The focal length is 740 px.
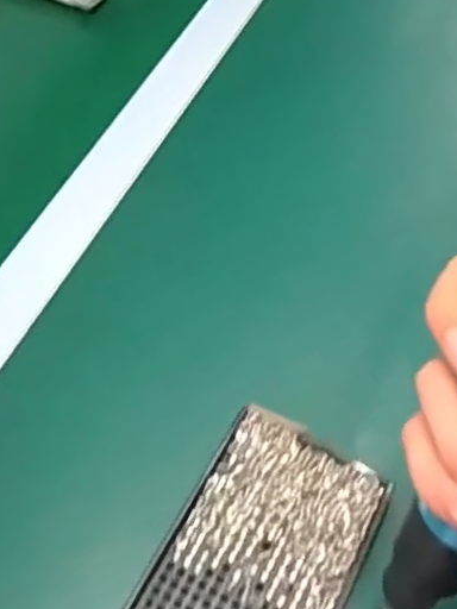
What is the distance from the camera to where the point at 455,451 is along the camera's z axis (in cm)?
23.5

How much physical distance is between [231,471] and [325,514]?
52mm

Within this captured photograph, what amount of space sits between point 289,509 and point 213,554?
0.140 feet

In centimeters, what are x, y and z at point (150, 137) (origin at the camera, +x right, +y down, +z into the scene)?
(-5.6, -12.2, 53.7)

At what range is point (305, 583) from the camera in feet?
1.189

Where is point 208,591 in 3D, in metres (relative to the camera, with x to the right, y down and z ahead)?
(-0.008, 0.135, 0.363)

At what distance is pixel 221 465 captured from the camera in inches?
15.48

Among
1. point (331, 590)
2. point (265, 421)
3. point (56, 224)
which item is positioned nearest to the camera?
point (331, 590)

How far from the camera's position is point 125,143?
20.92 inches

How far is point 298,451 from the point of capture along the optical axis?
1.290 ft

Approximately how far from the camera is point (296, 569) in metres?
0.365

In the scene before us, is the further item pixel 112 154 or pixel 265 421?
pixel 112 154

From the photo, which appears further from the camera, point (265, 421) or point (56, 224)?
point (56, 224)

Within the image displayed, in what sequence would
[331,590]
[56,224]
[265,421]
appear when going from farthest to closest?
[56,224] → [265,421] → [331,590]

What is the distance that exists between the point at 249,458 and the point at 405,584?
127mm

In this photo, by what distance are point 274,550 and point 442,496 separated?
0.150 metres

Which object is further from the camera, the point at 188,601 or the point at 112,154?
the point at 112,154

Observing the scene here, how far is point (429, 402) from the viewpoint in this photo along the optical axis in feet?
0.804

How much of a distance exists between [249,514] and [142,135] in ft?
0.936

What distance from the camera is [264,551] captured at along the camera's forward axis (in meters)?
0.372

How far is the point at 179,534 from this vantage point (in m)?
0.377

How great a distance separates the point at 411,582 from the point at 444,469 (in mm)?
65
